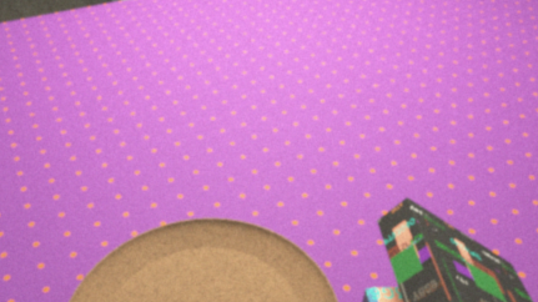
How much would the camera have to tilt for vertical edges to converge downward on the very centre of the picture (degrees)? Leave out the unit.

52

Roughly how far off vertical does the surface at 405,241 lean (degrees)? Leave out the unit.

38

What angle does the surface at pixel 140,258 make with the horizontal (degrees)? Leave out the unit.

21

